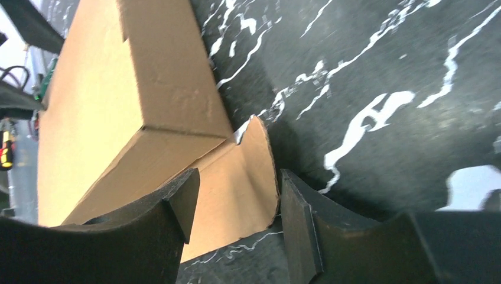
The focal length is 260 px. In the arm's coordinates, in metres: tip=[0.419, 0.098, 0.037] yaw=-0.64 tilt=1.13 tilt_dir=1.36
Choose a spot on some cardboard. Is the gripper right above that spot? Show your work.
Cardboard: at (134, 123)
Where the gripper would land: (258, 174)
Offset right in the image ≈ -0.030 m
Offset up in the image ≈ 0.028 m
Image right, in the arm's axes = (cos(yaw), sin(yaw)) = (cos(-0.64), sin(-0.64)) = (0.802, -0.597)
Image up, in the arm's axes = (-sin(yaw), cos(yaw)) = (0.597, 0.802)
Move = offset right × image right + offset up × image up = -0.030 × (0.802, -0.597) + 0.028 × (0.597, 0.802) = (-0.007, 0.040) m
Target = tip + move = (0.419, 0.098) + (-0.007, 0.040) = (0.412, 0.138) m
Distance to move = √((-0.007)² + 0.040²) = 0.041 m
Lined up (within 0.02 m)? 0.041 ≥ 0.02, so no
